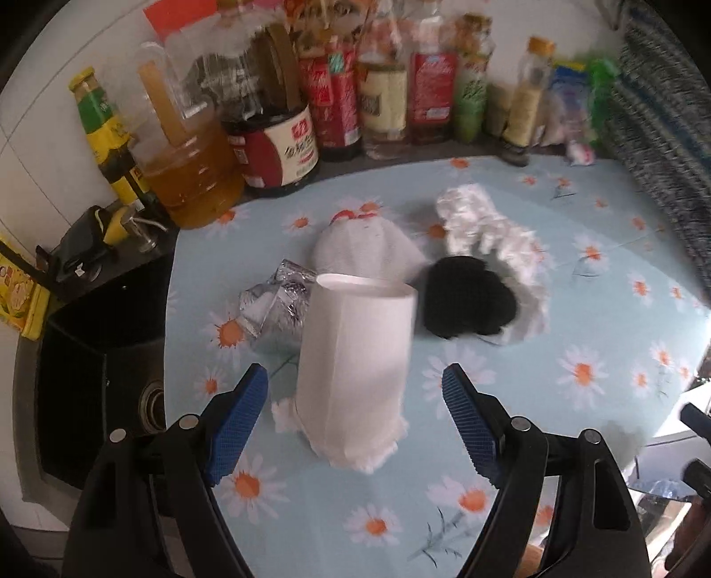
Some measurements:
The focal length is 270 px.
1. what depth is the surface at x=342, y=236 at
Maybe 21.4 cm.
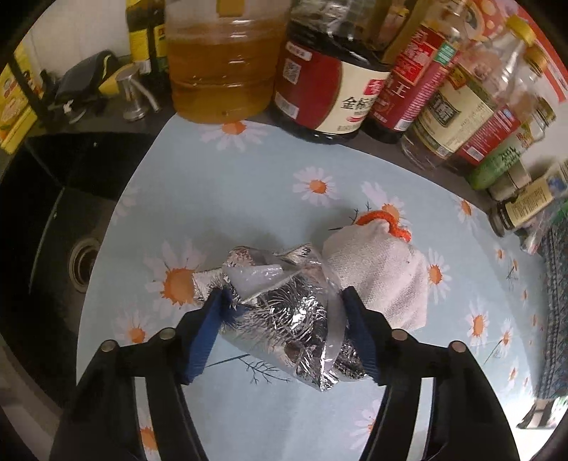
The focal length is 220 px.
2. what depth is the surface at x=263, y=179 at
Maybe 17.8 cm.
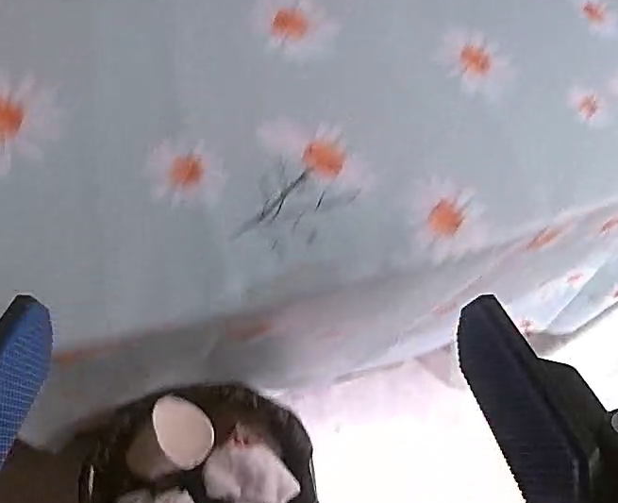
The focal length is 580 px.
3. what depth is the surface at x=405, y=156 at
Maybe 33.1 cm.
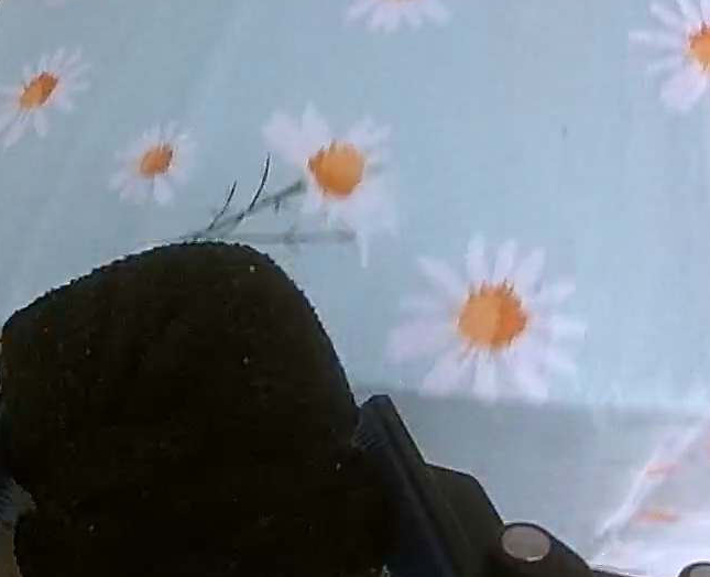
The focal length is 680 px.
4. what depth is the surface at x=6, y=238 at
Maybe 25.8 cm.
